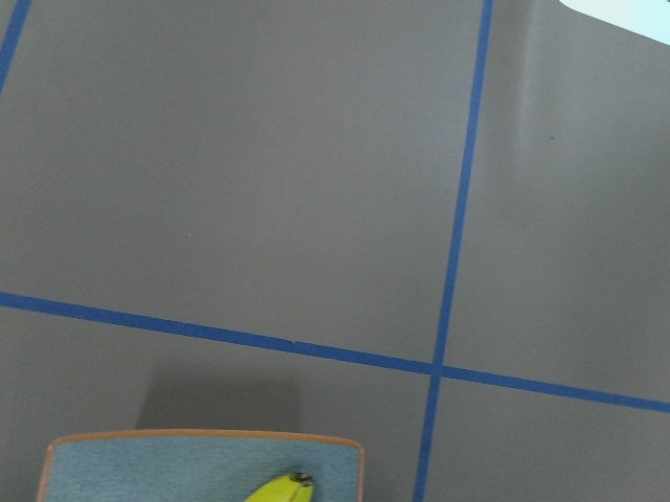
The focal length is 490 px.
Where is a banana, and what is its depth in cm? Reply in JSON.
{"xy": [294, 486], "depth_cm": 32.8}
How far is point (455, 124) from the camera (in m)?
0.47
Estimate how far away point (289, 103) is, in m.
0.43
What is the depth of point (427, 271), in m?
0.45
